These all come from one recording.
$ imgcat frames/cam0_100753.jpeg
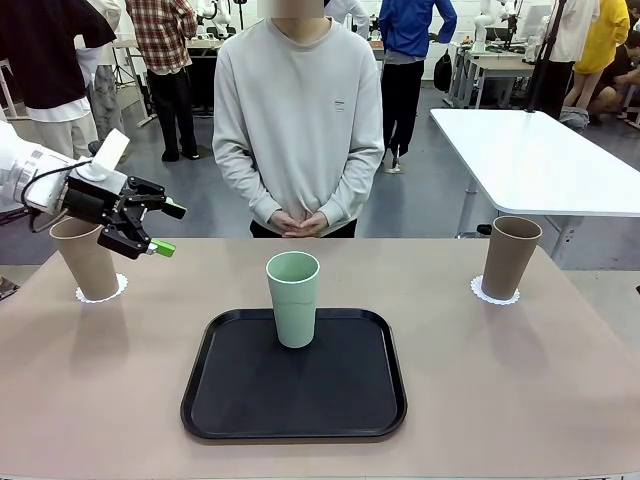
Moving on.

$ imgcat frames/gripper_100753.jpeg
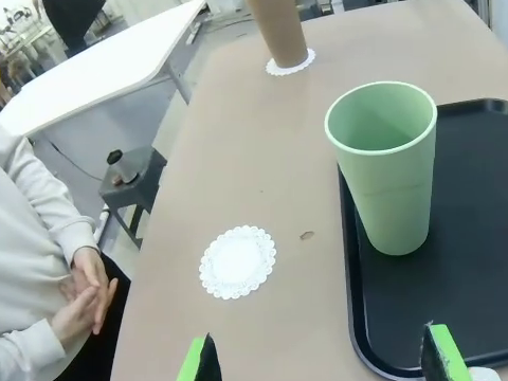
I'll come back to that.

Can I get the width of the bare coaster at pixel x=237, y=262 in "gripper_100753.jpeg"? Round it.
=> Probably around 4 in.
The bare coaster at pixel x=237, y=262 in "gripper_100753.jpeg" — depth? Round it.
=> It's roughly 17 in from the lens.
